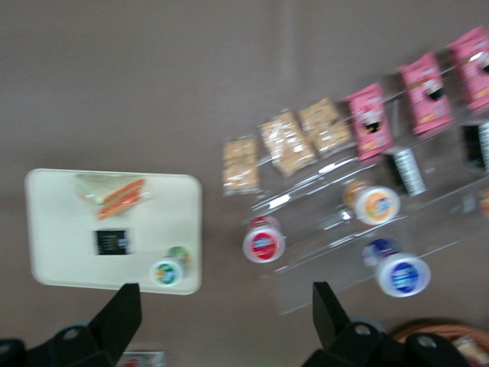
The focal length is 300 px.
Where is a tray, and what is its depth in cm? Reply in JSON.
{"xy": [56, 230], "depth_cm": 65.2}
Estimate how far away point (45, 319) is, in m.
0.69
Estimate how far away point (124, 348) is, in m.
0.12
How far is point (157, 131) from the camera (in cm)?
60.7
